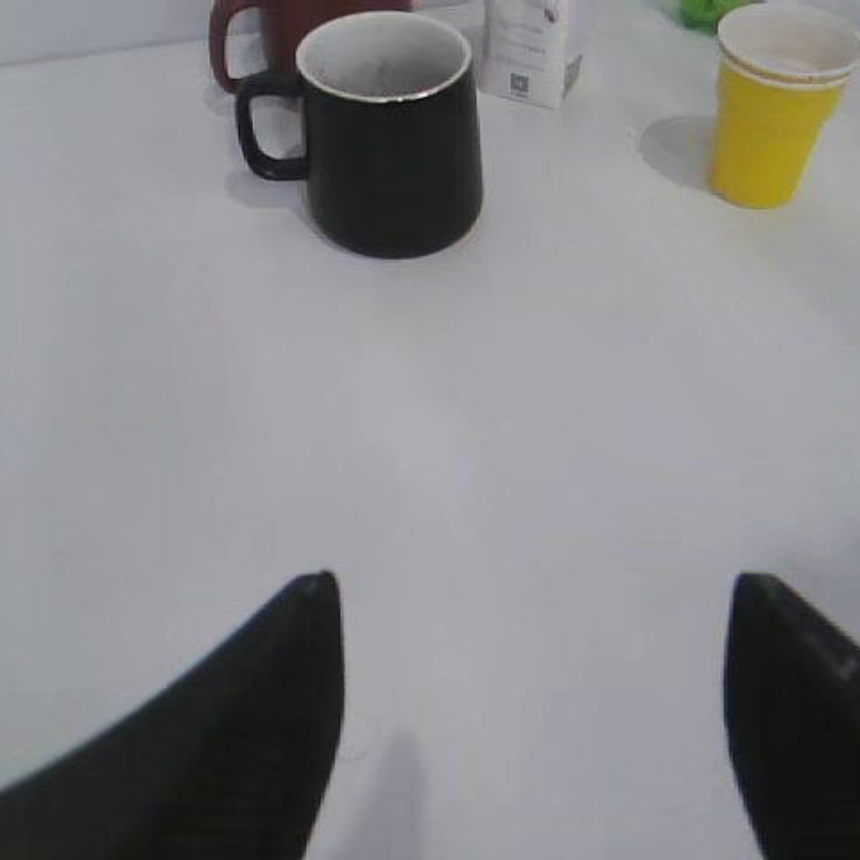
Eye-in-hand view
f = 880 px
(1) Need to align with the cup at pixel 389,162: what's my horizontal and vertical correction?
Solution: Left by 6.0 cm, up by 2.9 cm
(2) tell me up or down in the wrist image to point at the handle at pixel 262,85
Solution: Up
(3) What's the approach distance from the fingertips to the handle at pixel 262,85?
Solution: 33.9 cm
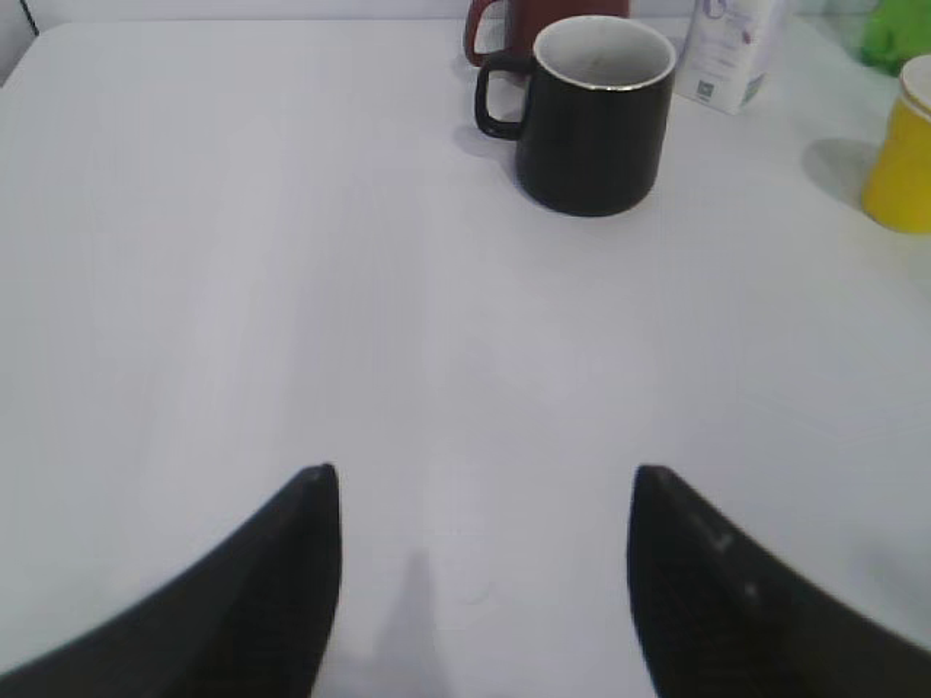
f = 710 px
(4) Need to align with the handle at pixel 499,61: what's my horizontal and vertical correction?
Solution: Right by 1.5 cm, up by 6.5 cm
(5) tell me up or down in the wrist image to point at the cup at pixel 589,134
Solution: Up
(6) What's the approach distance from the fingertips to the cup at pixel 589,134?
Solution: 30.9 cm
